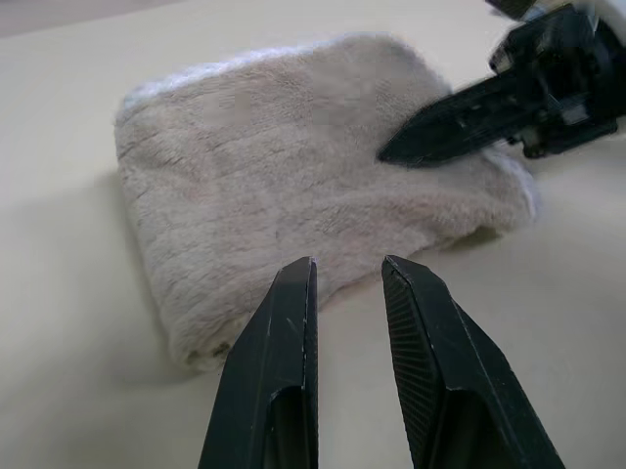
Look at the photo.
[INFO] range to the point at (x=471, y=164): 0.18 m
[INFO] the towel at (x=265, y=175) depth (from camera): 0.17 m
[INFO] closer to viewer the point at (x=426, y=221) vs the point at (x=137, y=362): the point at (x=137, y=362)
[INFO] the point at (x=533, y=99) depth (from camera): 0.16 m
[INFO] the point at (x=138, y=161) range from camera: 0.17 m
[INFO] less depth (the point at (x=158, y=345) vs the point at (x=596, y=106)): the point at (x=158, y=345)
